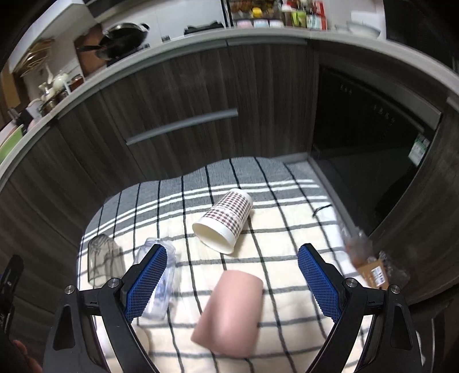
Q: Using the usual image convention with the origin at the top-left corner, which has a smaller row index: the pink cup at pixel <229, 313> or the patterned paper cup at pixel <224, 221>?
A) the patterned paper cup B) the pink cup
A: A) the patterned paper cup
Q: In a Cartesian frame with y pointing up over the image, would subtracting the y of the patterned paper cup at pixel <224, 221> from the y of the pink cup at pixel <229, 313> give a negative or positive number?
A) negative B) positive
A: A) negative
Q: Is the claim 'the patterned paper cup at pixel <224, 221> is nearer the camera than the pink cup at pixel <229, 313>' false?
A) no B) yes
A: B) yes
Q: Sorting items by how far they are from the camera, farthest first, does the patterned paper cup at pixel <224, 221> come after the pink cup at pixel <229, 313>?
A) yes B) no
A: B) no
